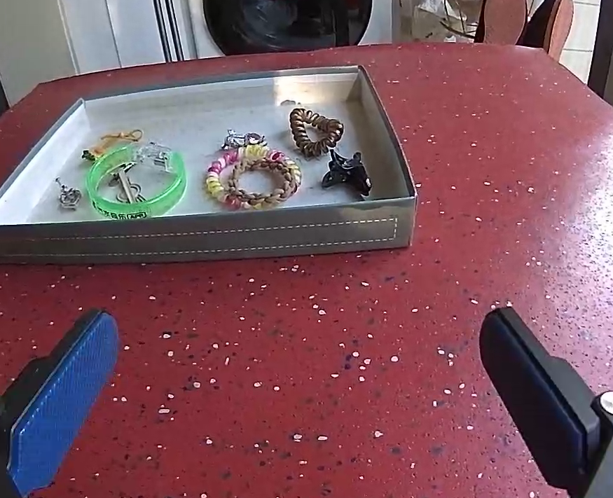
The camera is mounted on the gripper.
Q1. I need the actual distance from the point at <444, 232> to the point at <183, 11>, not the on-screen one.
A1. 116.4 centimetres

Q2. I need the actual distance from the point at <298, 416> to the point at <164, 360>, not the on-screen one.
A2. 7.2 centimetres

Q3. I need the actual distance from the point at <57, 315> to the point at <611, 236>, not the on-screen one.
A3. 35.3 centimetres

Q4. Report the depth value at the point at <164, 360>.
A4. 20.3 centimetres

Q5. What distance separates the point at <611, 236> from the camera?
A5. 23.6 centimetres

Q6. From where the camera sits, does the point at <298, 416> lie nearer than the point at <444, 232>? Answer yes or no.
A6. yes

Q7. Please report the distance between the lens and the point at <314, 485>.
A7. 15.5 centimetres

